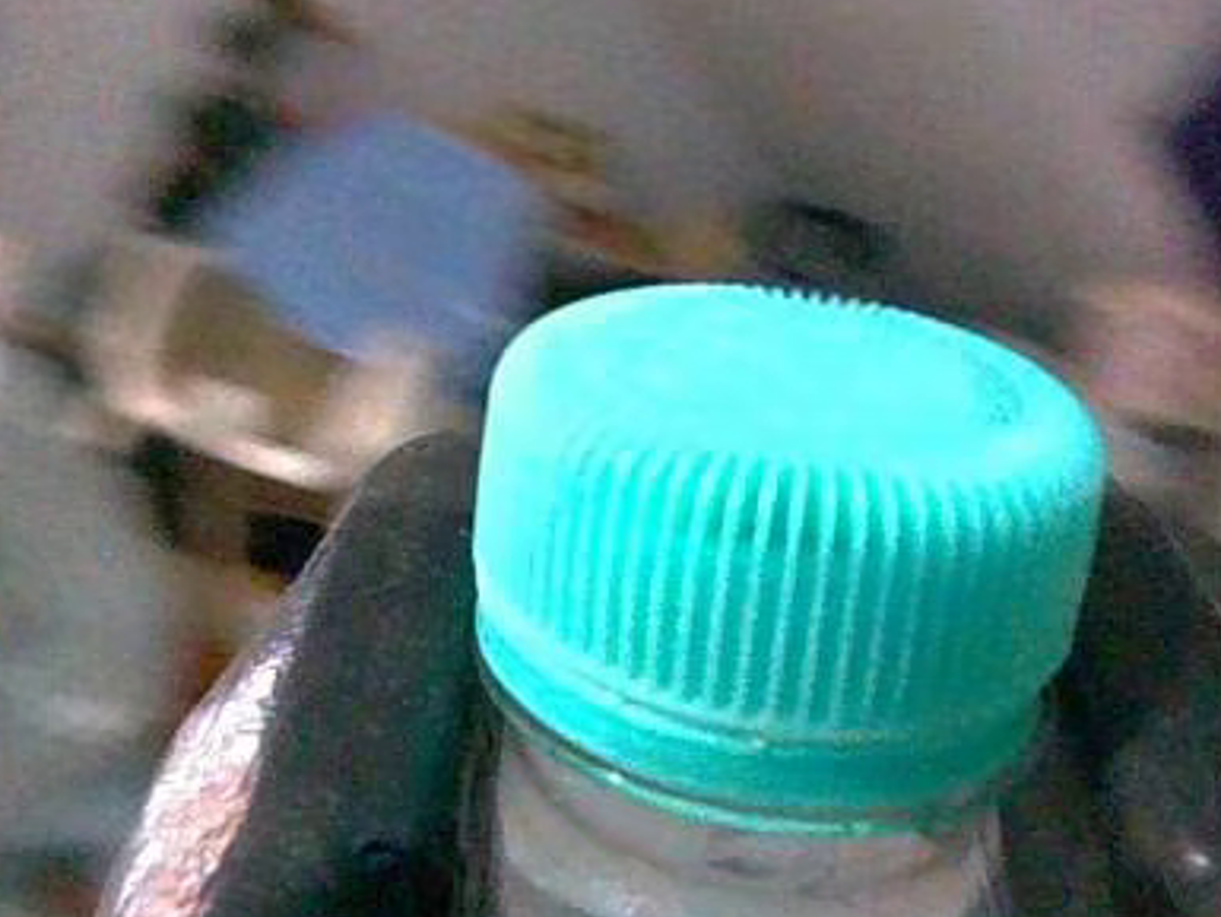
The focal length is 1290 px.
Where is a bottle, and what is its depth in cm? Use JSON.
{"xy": [784, 528], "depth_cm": 5.7}
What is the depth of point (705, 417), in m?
0.061
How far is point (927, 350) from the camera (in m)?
0.071
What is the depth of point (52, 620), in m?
1.000
